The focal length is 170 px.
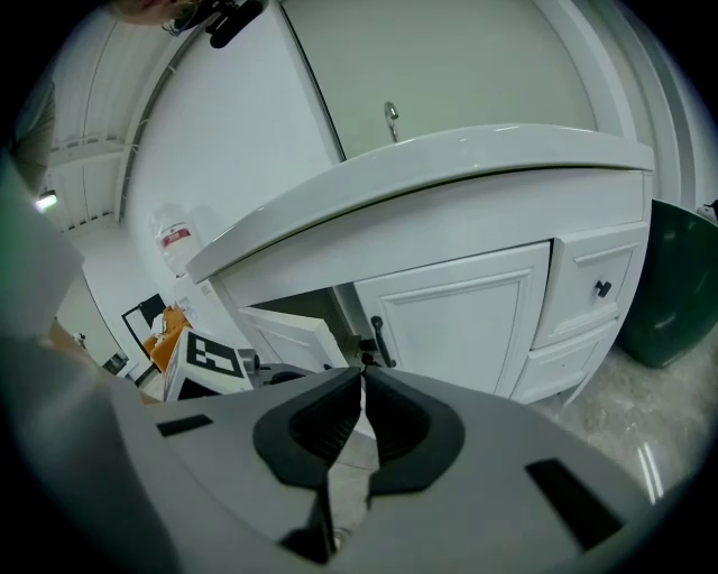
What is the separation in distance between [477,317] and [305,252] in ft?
0.905

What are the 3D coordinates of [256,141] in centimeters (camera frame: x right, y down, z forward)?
(-49.0, -66.7, 57.0)

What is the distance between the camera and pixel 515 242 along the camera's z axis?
0.551 feet

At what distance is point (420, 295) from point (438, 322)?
60 millimetres

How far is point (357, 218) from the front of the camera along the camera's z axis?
0.194 m

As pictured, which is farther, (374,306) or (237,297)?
(237,297)

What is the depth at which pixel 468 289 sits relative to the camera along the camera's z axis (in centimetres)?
21.2

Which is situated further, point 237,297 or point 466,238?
point 237,297

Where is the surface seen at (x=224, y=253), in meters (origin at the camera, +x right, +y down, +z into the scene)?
(-0.219, -0.050, 0.226)

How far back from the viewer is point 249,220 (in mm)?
193

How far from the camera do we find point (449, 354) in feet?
0.911

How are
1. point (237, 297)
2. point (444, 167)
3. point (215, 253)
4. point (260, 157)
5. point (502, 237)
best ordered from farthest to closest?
point (260, 157)
point (237, 297)
point (215, 253)
point (502, 237)
point (444, 167)

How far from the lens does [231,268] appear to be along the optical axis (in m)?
0.276

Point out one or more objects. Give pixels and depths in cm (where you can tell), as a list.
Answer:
- white cabinet [460,320]: 23.8 cm
- tap [392,118]

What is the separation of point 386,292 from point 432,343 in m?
0.130

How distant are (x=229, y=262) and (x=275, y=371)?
185 millimetres

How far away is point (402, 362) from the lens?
305 mm

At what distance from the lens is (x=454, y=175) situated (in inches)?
5.49
